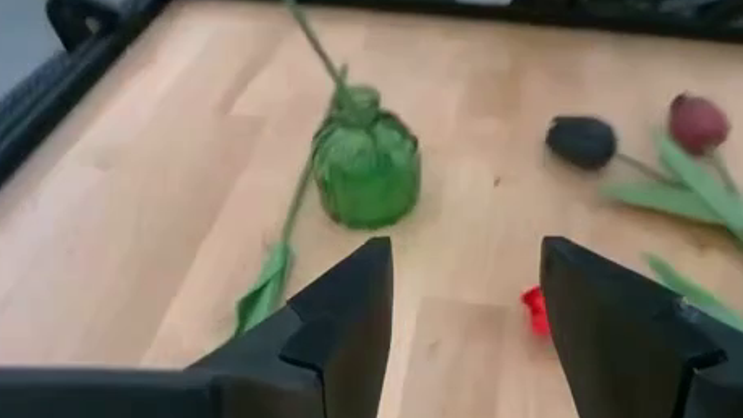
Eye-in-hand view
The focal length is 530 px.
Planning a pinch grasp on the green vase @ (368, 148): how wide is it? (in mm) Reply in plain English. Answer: The width of the green vase @ (368, 148) is 65 millimetres.
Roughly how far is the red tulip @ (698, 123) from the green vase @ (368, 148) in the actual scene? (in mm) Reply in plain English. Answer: Between the red tulip @ (698, 123) and the green vase @ (368, 148), the distance is 227 millimetres.
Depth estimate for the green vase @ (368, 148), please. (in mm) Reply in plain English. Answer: The camera sees the green vase @ (368, 148) at a depth of 306 millimetres.
